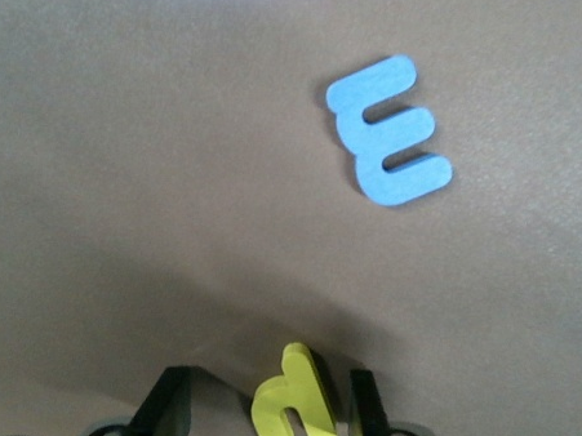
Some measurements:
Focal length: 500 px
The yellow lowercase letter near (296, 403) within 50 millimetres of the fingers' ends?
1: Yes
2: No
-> 1: Yes
